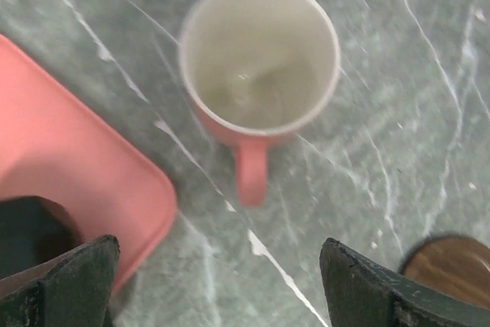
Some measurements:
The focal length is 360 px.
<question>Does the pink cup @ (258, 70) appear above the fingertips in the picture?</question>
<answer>Yes</answer>
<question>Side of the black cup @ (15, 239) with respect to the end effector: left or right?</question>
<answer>Left</answer>
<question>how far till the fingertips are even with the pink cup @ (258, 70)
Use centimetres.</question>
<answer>Roughly 17.5 centimetres</answer>
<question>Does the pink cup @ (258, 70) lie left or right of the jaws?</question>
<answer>Right</answer>
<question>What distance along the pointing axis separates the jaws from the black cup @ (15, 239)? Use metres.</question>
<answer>Roughly 0.030 metres</answer>
